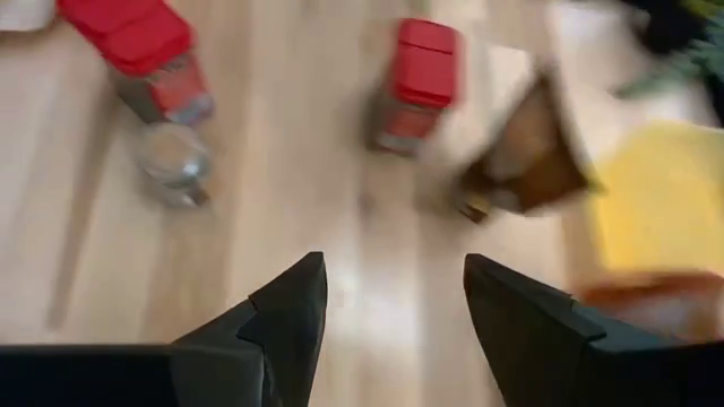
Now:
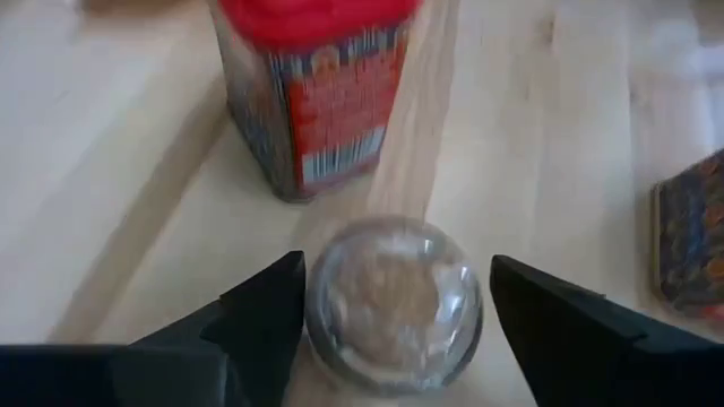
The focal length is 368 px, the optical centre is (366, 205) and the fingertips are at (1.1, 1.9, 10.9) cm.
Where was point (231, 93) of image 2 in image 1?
[117, 84]
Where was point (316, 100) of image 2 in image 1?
[163, 89]
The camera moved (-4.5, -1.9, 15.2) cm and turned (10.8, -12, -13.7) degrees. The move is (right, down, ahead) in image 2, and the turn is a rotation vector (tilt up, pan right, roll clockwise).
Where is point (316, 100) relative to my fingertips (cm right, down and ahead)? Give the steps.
In image 1: (163, 89)
Lens distortion: small
With the camera's turn undone = (163, 89) rotated by (-10.8, 12, 13.7) degrees = (281, 137)
Shift in y = 137 - 100 = 37 px
Pixels from centre = 137 - 205 = -68 px
Depth = (focal length × move down - pixels from centre × move ahead) / shift = (368 × (-1.9) - (-68) × 15.2) / 37 = (-699.2 - (-1033.6)) / 37 = 334.4 / 37 = 9.0 cm
Right of the camera = (x - centre x) × depth / focal length = (316 - 366) × 9.0 / 368 = -1.2 cm
Down from the camera = (y - centre y) × depth / focal length = (100 - 205) × 9.0 / 368 = -2.6 cm
From the fingertips = (right, down, depth) - fingertips = (-1.2, -2.6, 9.0) - (1.1, 1.9, 10.9) = (-2.3, -4.5, -1.9) cm
Between the fingers? no
